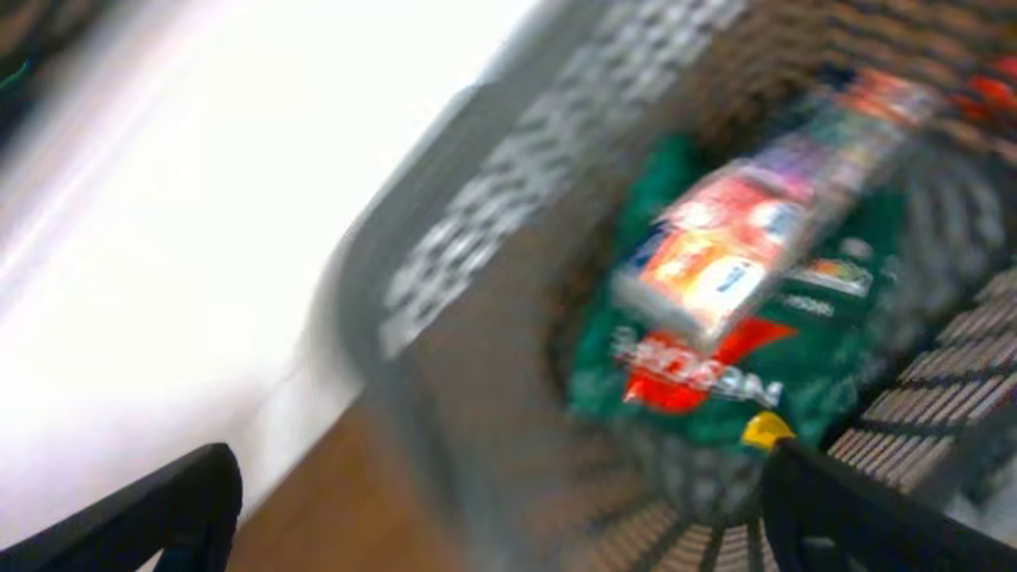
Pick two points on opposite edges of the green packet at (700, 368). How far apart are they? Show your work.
Actual size ≈ 24.5 cm
Edges: (573, 412), (873, 309)
Size in pixels = √((873 − 573)² + (412 − 309)²) = 317 px
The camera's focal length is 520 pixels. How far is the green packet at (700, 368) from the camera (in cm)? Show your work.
Depth = focal length × actual size ÷ size in pixels = 520 × 24.5 ÷ 317 = 40.2 cm
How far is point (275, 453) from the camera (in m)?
0.645
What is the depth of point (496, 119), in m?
0.326
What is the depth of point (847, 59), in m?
0.410
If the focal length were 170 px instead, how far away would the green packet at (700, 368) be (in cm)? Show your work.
Depth = focal length × actual size ÷ size in pixels = 170 × 24.5 ÷ 317 = 13.1 cm
